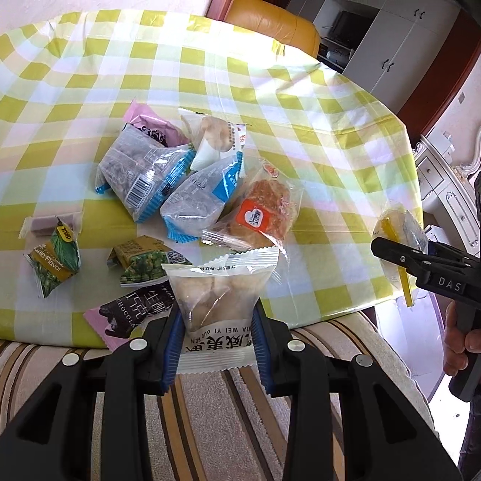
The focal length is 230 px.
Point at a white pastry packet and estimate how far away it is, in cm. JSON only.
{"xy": [216, 294], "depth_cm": 10.9}
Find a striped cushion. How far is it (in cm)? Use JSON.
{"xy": [216, 426], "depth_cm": 10.1}
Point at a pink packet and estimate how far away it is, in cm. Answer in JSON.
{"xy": [140, 115], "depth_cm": 19.2}
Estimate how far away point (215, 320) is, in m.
0.107
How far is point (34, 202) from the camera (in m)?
0.177
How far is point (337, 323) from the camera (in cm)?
20.6
